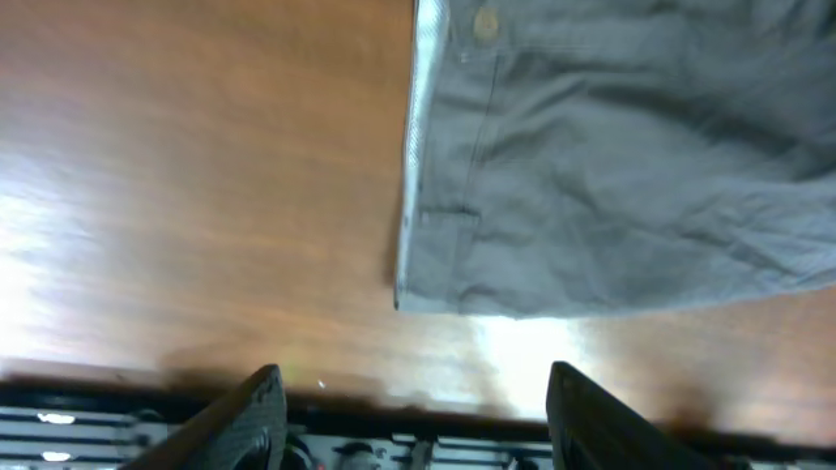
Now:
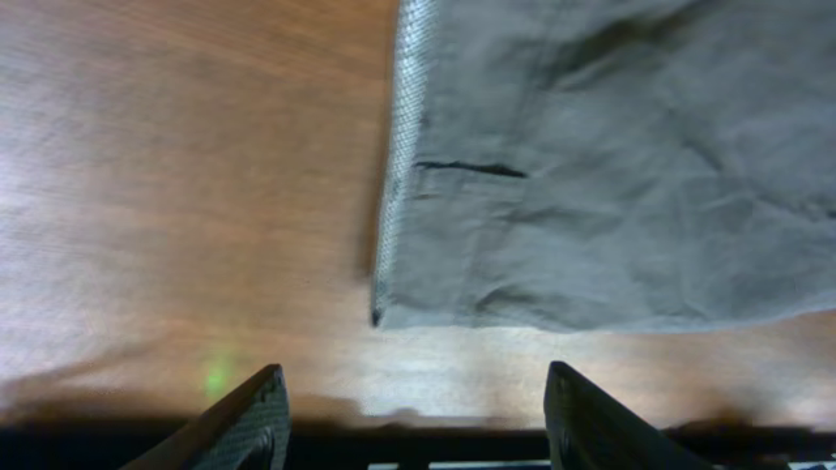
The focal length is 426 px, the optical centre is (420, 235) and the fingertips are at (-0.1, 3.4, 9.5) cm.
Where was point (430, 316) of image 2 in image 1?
[431, 301]
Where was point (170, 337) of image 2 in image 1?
[268, 324]
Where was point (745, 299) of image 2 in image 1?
[638, 293]
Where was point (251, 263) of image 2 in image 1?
[321, 271]
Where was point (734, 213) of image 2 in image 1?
[613, 234]
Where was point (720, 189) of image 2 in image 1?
[597, 219]
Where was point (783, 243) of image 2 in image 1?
[655, 254]
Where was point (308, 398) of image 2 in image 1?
[351, 378]
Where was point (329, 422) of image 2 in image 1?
[364, 400]
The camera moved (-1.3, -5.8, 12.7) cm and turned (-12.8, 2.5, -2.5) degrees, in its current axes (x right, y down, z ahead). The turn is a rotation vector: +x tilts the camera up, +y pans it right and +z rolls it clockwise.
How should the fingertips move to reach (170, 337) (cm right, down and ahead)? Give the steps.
In image 1: (268, 324)
Lens distortion: small
Corrected for the turn = (268, 324) rotated by (12.8, -2.5, 2.5) degrees = (248, 221)
Shift in y = 221 − 337 = -116 px
Pixels from centre = 221 − 235 = -14 px
Depth = (focal length × move down − pixels from centre × move ahead) ÷ shift = (426 × (-5.8) − (-14) × 12.7) ÷ (-116) = (-2470.8 − (-177.8)) ÷ (-116) = -2293 ÷ (-116) = 19.8 cm
Right of the camera ≈ -11.8 cm
Down from the camera ≈ 4.8 cm
From the fingertips = (right, down, depth) − fingertips = (-11.8, 4.8, 19.8) − (-0.1, 3.4, 9.5) = (-11.7, 1.4, 10.3) cm
Between the fingers? no
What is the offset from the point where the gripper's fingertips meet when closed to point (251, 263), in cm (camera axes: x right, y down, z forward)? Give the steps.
In image 1: (321, 271)
Lens distortion: small
Corrected for the turn = (321, 271) rotated by (12.8, -2.5, 2.5) degrees = (301, 170)
Shift in y = 170 − 263 = -93 px
Pixels from centre = 170 − 235 = -65 px
Depth = (focal length × move down − pixels from centre × move ahead) ÷ shift = (426 × (-5.8) − (-65) × 12.7) ÷ (-93) = (-2470.8 − (-825.5)) ÷ (-93) = -1645.3 ÷ (-93) = 17.7 cm
Right of the camera = (x − centre x) × depth ÷ focal length = (251 − 420) × 17.7 ÷ 426 = -7.0 cm
Down from the camera = (y − centre y) × depth ÷ focal length = (263 − 235) × 17.7 ÷ 426 = 1.2 cm
From the fingertips = (right, down, depth) − fingertips = (-7.0, 1.2, 17.7) − (-0.1, 3.4, 9.5) = (-6.9, -2.2, 8.2) cm
Between the fingers? no
